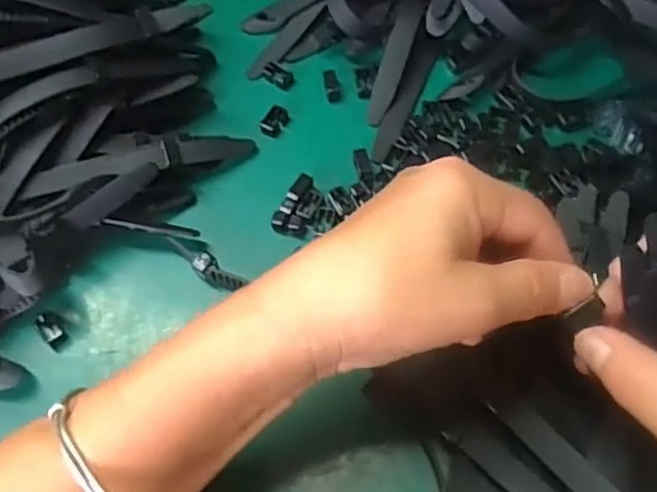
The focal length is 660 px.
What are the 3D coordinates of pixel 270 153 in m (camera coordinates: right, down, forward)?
(-0.031, -0.050, 0.361)

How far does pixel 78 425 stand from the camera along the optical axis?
219 millimetres

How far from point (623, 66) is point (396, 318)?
0.249m

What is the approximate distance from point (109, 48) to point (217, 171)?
81 millimetres

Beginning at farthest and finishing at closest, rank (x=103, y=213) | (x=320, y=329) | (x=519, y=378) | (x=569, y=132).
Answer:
(x=569, y=132)
(x=103, y=213)
(x=519, y=378)
(x=320, y=329)

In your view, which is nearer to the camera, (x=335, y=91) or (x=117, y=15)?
(x=117, y=15)

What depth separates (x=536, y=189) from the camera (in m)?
0.335

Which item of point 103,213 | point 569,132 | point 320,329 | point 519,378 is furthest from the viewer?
point 569,132

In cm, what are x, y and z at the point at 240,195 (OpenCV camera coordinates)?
(-4.6, -2.7, 35.0)

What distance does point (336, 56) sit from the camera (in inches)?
15.20

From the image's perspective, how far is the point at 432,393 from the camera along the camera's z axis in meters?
0.291

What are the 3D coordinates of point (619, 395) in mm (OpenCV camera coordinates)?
(101, 52, 230)

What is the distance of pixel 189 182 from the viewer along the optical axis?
353mm

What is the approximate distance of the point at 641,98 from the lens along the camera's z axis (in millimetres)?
359

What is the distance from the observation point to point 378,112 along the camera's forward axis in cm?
36.4

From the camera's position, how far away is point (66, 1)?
323 millimetres

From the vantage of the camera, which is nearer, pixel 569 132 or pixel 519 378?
pixel 519 378

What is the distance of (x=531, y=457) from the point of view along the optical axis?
27.1 centimetres

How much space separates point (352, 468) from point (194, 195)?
0.160 meters

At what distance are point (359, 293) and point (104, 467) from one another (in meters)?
0.098

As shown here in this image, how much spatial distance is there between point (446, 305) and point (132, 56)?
230 mm

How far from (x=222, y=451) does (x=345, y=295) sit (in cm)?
7.3

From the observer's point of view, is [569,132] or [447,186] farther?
[569,132]
